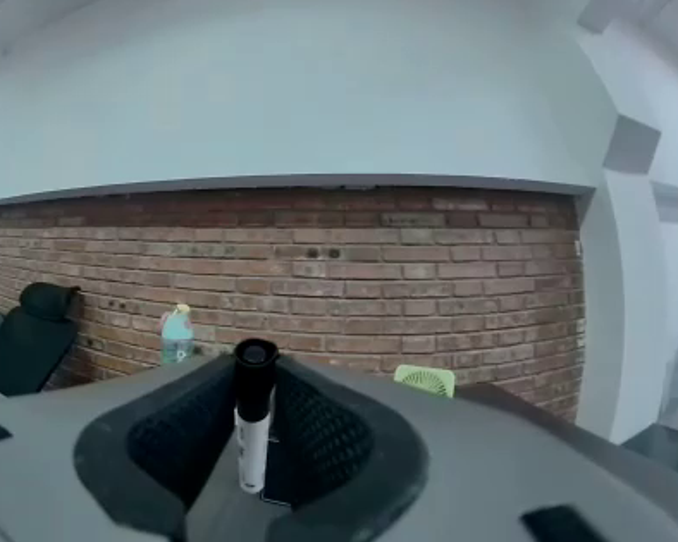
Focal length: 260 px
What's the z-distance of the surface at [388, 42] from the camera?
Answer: 82.5 cm
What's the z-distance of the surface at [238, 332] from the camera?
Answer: 83.6 cm
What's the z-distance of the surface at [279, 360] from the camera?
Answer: 10.7 cm
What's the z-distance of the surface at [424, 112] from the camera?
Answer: 80.9 cm
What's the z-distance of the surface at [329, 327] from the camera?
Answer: 86.6 cm
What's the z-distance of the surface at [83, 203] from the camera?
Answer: 79.2 cm
